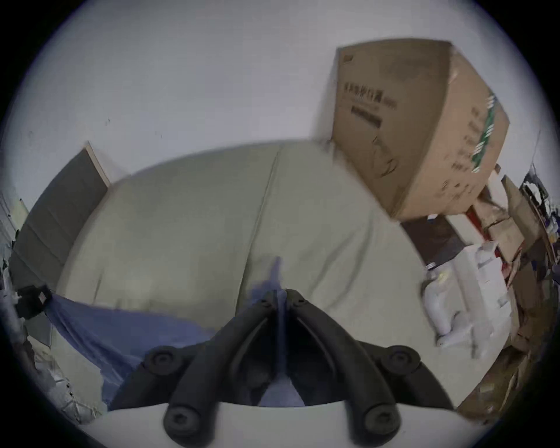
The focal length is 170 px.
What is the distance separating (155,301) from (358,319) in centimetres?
43.6

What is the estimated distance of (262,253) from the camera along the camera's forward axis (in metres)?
0.365

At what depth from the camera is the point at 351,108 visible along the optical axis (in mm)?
532

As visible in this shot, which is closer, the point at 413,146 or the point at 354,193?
the point at 413,146

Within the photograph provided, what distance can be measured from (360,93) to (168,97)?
0.841m

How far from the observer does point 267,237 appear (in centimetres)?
39.1

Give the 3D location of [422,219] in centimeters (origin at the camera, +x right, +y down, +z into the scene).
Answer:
(46.6, -1.5, 41.1)

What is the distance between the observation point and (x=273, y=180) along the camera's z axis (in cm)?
54.0

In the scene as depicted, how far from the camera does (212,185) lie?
1.794 ft

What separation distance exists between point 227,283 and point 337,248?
25.5 cm

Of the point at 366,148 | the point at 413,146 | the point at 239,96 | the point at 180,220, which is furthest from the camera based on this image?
the point at 239,96

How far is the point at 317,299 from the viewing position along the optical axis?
0.963ft

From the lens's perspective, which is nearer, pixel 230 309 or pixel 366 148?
pixel 230 309

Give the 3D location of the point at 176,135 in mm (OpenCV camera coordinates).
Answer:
(-538, -461, 675)

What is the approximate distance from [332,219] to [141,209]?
0.682m

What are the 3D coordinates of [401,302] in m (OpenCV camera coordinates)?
(0.262, 0.169, 0.269)

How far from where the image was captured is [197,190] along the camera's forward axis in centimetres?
53.4

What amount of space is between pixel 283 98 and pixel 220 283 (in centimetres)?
78.4

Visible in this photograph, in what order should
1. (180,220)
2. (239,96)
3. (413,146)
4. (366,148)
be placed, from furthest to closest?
(239,96) → (366,148) → (180,220) → (413,146)

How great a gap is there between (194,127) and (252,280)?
78.3 centimetres

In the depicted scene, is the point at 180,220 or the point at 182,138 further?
the point at 182,138

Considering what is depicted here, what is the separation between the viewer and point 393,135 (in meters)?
0.346

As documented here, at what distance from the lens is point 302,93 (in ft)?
2.009
